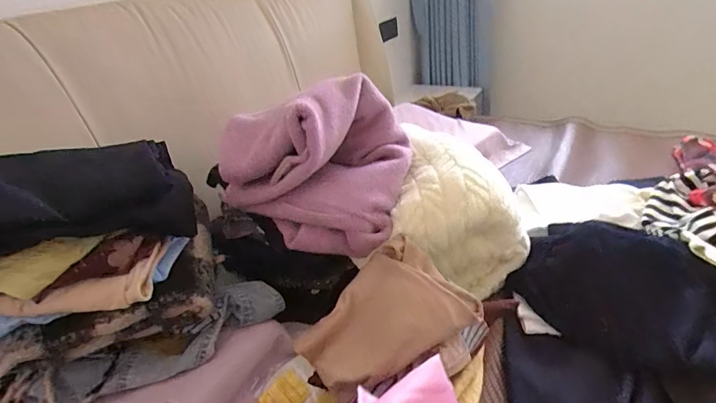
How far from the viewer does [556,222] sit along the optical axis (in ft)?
2.903

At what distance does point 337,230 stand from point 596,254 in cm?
43.5

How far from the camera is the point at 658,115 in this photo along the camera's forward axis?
7.029 feet

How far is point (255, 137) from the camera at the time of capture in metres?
0.638

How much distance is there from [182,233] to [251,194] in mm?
119

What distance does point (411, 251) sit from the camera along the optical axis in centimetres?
57.4

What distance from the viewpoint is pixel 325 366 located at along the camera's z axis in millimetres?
526

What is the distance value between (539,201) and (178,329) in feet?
2.629

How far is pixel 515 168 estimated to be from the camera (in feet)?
3.821

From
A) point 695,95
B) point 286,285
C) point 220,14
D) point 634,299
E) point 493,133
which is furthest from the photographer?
point 695,95

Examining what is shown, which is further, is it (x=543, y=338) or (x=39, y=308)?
(x=543, y=338)

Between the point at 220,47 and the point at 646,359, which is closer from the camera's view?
the point at 646,359

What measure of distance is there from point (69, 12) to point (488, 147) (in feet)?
3.391

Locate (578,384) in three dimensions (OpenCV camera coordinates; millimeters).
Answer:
(305, 253, 579)

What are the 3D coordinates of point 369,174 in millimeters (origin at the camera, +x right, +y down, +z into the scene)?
(17, -41, 632)

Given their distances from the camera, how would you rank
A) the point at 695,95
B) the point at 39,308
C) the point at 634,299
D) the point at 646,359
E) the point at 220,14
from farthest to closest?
the point at 695,95 → the point at 220,14 → the point at 634,299 → the point at 646,359 → the point at 39,308

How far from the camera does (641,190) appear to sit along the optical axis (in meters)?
0.914

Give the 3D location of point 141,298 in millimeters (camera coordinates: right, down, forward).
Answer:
(-276, 124, 533)

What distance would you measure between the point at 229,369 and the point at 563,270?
1.848ft

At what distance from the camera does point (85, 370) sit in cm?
57.0

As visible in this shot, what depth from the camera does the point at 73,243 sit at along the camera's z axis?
510 mm

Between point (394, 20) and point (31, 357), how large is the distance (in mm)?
1866
